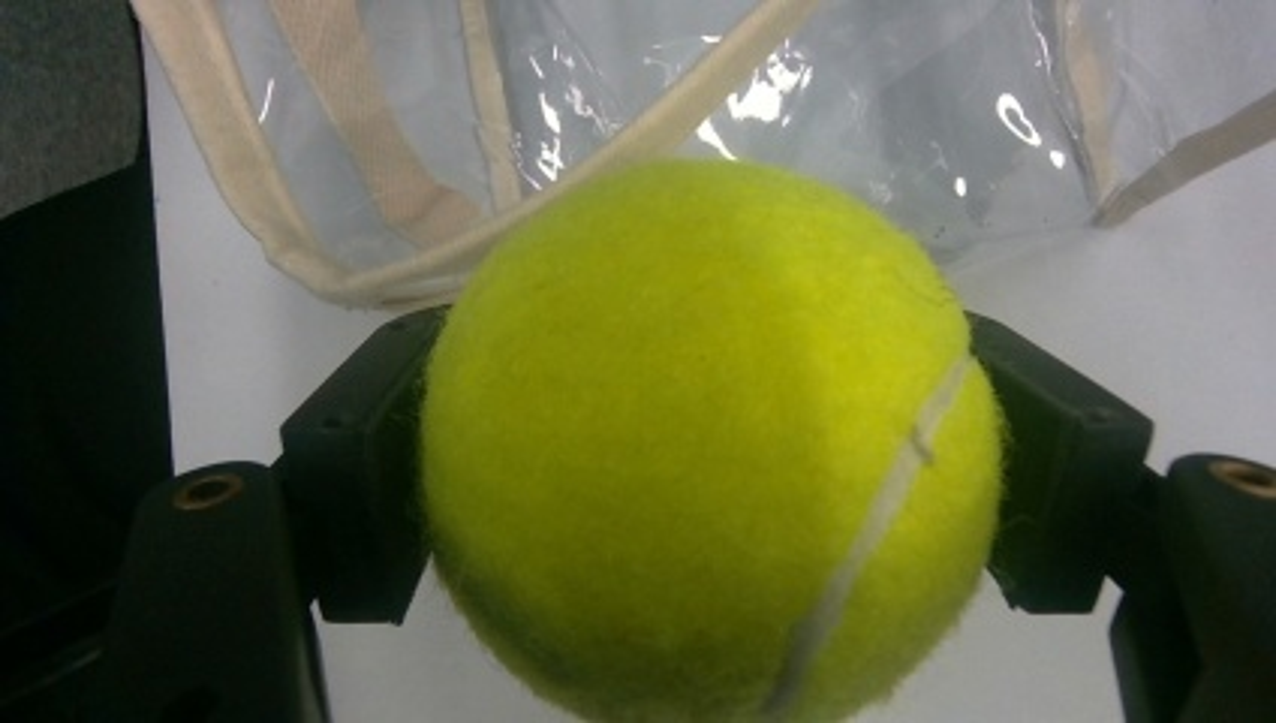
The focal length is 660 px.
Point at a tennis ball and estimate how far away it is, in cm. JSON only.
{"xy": [711, 444], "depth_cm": 6.2}
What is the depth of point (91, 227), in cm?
36.2
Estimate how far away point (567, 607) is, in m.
0.064
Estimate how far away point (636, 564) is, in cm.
6.2
